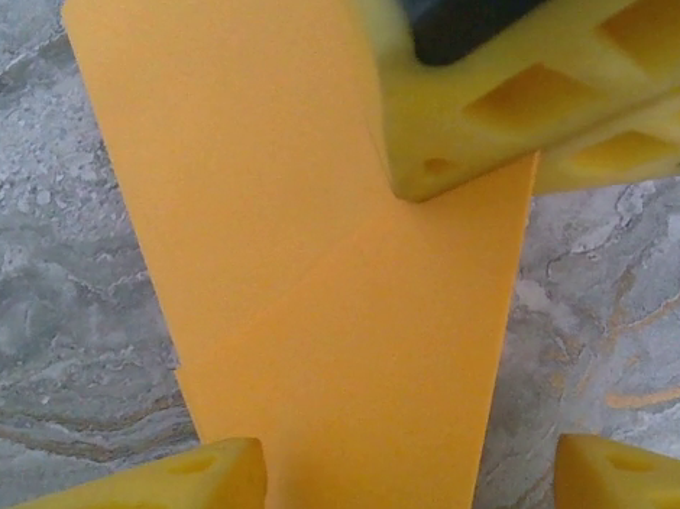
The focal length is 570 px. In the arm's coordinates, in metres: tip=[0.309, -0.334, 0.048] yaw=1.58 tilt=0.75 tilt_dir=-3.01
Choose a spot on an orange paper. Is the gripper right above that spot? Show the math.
Orange paper: pixel (321, 343)
Going straight down, the gripper lands at: (407, 468)
Gap right in the picture ≈ -0.015 m
Gap up in the picture ≈ 0.020 m
Picture right, in the arm's axes = (cos(yaw), sin(yaw)) = (cos(1.58), sin(1.58)) = (-0.009, 1.000)
Picture up, in the arm's axes = (-sin(yaw), cos(yaw)) = (-1.000, -0.009)
Move = gap right × picture right + gap up × picture up = -0.015 × (-0.009, 1.000) + 0.020 × (-1.000, -0.009) = (-0.020, -0.015) m
New position = tip + move = (0.309, -0.334) + (-0.020, -0.015) = (0.289, -0.349) m
Length of the move = √((-0.020)² + (-0.015)²) = 0.025 m
Lined up (within 0.02 m)? 0.025 ≥ 0.02, so no
